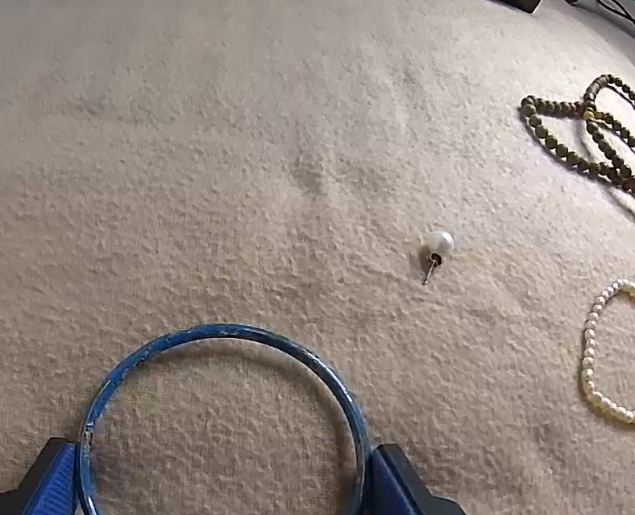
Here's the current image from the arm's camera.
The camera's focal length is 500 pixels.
Q: Check: the tan blanket at pixel <56, 136> nearer than 10 centimeters to camera?
a) Yes
b) No
A: b
Q: Is it the case that the surface at <446, 291> lies farther from the camera than the surface at <120, 284>?
a) No
b) Yes
A: b
Q: does the surface at <530, 84> sit closer to the lens than the surface at <334, 267> does
a) No
b) Yes
A: a
Q: distance from camera to the surface at <268, 46>?
a) 21.0 centimeters
b) 12.0 centimeters
A: a
Q: How far is the surface at <555, 396> from where the picture was taken?
a) 6.6 centimeters
b) 14.1 centimeters
A: b
